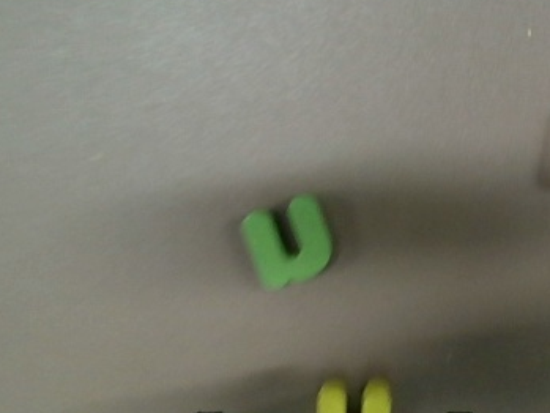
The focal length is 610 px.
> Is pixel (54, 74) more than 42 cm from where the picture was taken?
No
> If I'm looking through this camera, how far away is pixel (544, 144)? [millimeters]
Close to 182 mm.
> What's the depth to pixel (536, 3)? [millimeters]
It's about 176 mm away.
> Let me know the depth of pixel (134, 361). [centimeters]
I'd estimate 20.1 cm.
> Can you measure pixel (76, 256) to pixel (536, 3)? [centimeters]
It's about 16.0 cm.
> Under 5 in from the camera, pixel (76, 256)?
No
